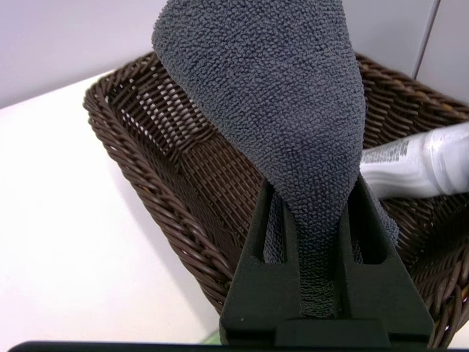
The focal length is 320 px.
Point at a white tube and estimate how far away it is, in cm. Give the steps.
Pixel: (443, 156)
Endpoints: (441, 127), (449, 195)
Size in pixels = √((449 - 441)² + (195 - 127)²) = 68 px
Actual size ≈ 3.9 cm
Distance from the camera = focal length × actual size / size in pixels = 320 × 3.9 / 68 = 18.4 cm
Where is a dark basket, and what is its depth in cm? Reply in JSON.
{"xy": [159, 205], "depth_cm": 17.0}
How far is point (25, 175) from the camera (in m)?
0.336
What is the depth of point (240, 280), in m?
0.073
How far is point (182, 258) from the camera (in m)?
0.149
